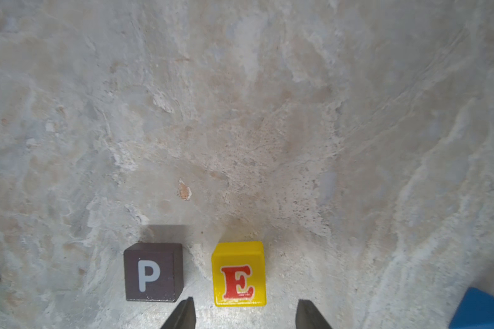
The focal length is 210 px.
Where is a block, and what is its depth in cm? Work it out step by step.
Position in the image: (238, 258)
Edges: (212, 275), (265, 273)
Size in the image = √((265 - 212)² + (275 - 273)²) = 53 px
True size ≈ 2.9 cm
Depth = focal length · true size / size in the image = 210 · 2.9 / 53 = 11.5 cm
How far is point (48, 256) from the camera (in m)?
0.144
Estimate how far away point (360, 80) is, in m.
0.125
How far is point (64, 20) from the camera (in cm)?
13.1
